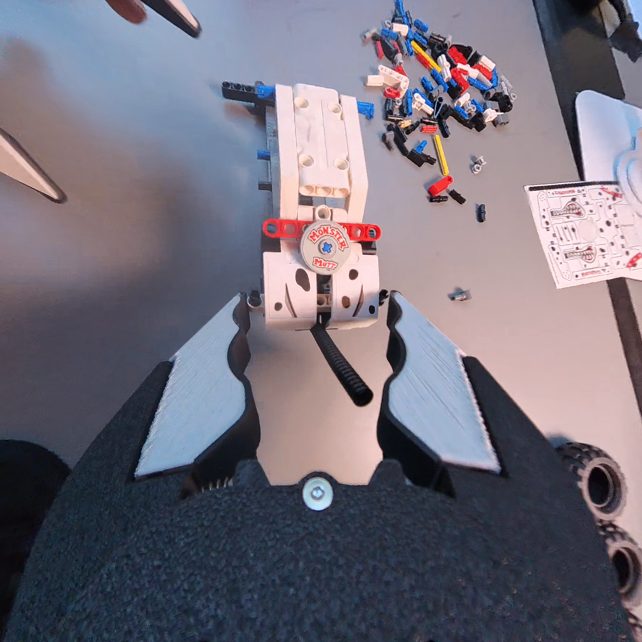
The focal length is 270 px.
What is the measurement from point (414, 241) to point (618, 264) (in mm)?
227

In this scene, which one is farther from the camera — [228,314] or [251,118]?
[251,118]

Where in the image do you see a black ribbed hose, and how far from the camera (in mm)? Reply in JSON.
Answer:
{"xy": [342, 368], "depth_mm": 109}

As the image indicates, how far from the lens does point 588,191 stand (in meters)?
0.282

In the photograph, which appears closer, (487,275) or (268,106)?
(268,106)

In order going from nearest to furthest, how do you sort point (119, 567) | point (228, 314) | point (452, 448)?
point (119, 567), point (452, 448), point (228, 314)

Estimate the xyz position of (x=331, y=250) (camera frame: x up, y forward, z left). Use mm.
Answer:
(32, 122, -5)

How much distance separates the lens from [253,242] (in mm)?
198

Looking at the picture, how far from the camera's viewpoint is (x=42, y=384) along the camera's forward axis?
15.5 centimetres

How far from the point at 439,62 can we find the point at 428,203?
154mm

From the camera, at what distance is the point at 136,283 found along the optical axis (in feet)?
0.577

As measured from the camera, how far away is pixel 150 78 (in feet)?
0.661

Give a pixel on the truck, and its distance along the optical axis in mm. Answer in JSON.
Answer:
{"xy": [321, 194], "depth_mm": 123}

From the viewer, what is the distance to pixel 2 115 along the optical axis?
17.4 centimetres

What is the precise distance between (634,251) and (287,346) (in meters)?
0.374

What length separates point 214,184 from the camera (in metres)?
0.199

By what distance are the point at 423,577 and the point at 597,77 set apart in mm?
546

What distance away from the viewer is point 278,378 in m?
0.186

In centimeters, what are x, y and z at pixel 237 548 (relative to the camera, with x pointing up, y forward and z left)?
(-3.8, 4.5, 1.4)
